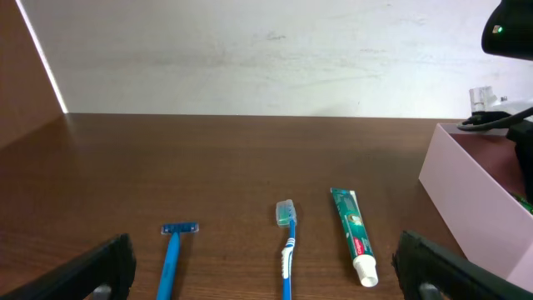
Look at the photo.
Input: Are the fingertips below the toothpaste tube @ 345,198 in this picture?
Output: Yes.
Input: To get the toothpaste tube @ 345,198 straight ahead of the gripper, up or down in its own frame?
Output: Shift down.
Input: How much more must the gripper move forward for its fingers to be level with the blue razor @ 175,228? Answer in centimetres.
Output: Around 18.0 centimetres to go.
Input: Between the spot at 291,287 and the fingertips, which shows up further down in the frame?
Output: In the frame, the spot at 291,287 appears further down.
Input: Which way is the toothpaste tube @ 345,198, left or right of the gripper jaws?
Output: Looks like right.
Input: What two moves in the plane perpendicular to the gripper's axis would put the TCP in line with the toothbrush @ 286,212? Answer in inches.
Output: Shift 0.9 inches right and 5.8 inches down.
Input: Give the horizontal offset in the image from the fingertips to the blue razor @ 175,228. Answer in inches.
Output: About 4.4 inches left.
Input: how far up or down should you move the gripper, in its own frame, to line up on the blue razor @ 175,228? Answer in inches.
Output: Go 6.1 inches down.
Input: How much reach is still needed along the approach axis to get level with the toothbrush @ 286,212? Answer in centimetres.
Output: Around 20.2 centimetres forward.
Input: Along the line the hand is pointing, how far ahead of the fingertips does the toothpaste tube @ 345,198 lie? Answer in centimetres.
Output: 22.2 centimetres more.
